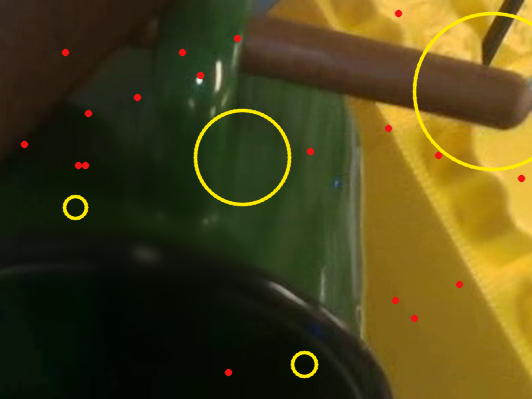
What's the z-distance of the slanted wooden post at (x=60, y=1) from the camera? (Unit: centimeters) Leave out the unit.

14.9

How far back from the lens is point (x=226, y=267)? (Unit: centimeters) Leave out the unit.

15.6

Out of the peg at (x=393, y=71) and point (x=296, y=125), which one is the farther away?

point (x=296, y=125)

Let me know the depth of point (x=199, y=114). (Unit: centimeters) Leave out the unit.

15.5

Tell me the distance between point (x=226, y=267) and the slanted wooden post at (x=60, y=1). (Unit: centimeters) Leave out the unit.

4.7

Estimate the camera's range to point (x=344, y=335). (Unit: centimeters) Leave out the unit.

16.5

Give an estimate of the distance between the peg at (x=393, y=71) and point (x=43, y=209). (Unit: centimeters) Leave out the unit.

6.1

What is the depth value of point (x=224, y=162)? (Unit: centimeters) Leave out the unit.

16.3

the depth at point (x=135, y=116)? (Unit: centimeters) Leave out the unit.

17.7

